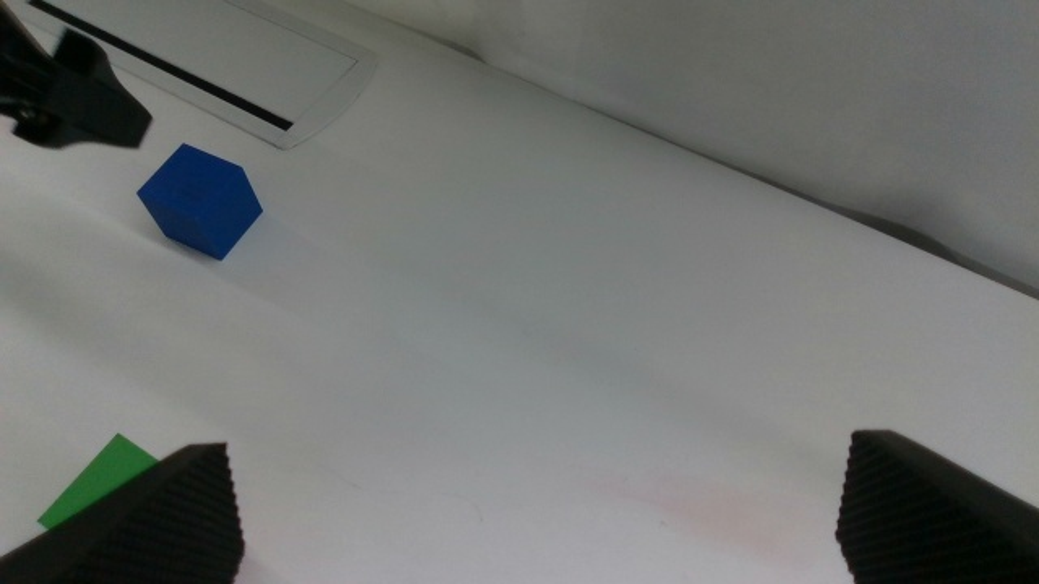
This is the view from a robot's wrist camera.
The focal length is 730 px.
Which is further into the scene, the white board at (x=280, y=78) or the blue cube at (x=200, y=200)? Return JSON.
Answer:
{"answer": "white board"}
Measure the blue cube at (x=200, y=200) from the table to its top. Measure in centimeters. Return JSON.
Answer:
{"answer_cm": 5.7}
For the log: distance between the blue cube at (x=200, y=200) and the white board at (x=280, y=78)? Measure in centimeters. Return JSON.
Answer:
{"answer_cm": 17.9}
